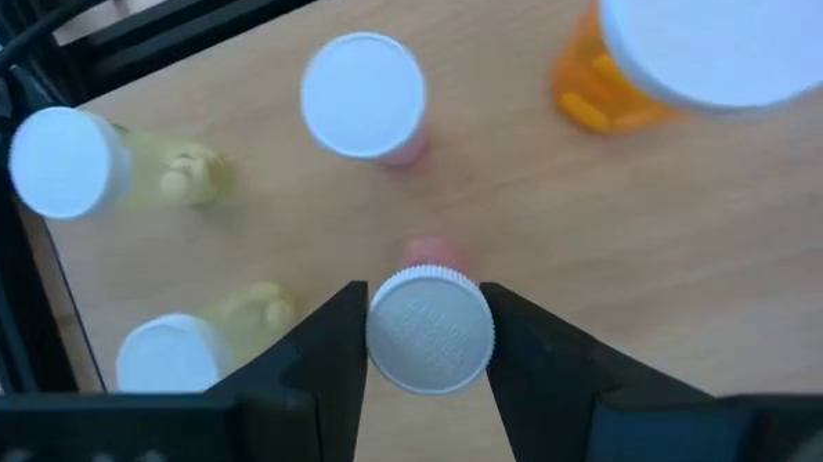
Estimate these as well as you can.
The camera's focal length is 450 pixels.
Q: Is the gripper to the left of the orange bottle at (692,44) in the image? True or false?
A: True
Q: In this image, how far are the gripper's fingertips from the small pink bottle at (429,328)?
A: 17 millimetres, roughly.
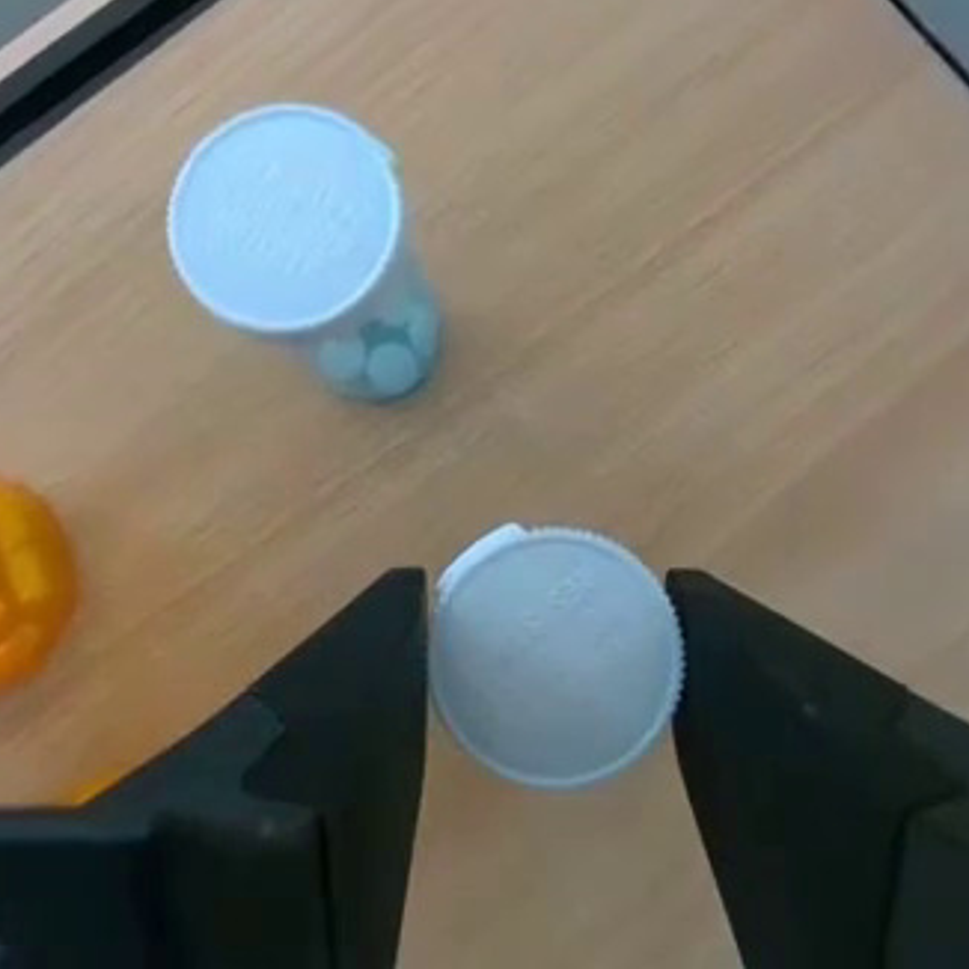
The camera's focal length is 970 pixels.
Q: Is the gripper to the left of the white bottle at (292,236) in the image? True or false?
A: False
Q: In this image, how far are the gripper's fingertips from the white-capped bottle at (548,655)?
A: 12 millimetres, roughly.
